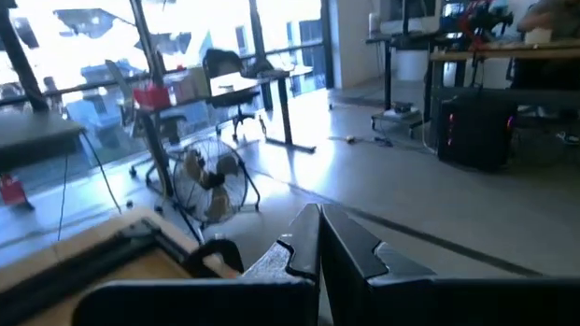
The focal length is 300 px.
Query: Give the depth of the surface at <266, 212> relative to the camera.
(A) 2.13 m (B) 3.48 m (C) 5.70 m
Result: (A)
Query: Tell me how far into the scene the surface at <177, 199> sits, measured from the camera.
(A) 2.13 m (B) 4.14 m
Result: (A)
Query: distance camera the surface at <275, 55>
(A) 4.55 m (B) 2.79 m (C) 1.71 m (D) 7.41 m
Result: (A)
Query: Estimate the distance from the camera to the surface at <38, 315>.
(A) 0.41 m (B) 1.63 m (C) 0.65 m (D) 1.03 m
Result: (A)
Query: How far is the surface at <35, 203> from where the picture was taken?
(A) 2.64 m (B) 1.75 m
Result: (A)
